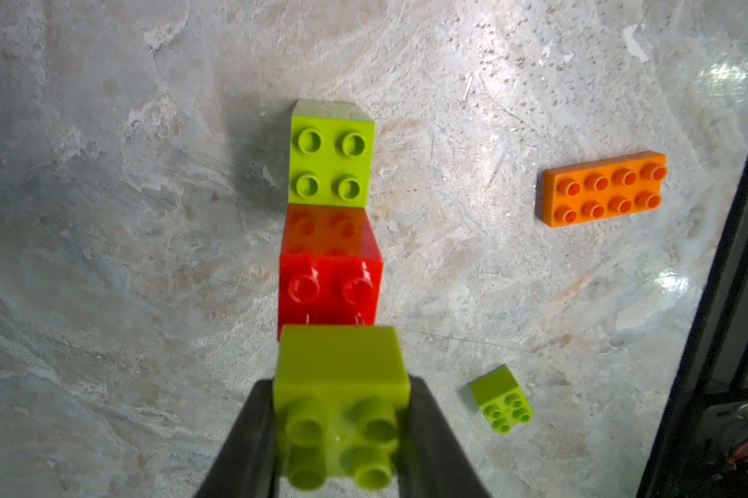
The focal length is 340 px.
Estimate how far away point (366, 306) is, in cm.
11.4
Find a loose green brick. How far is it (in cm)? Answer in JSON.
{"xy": [502, 399], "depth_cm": 24.7}
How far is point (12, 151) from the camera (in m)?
0.179
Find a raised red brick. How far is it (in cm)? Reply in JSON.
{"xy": [329, 285], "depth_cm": 11.3}
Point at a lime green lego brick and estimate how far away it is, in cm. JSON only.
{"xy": [342, 380], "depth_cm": 7.8}
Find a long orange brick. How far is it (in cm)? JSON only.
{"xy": [604, 189], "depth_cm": 19.5}
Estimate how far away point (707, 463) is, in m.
0.288
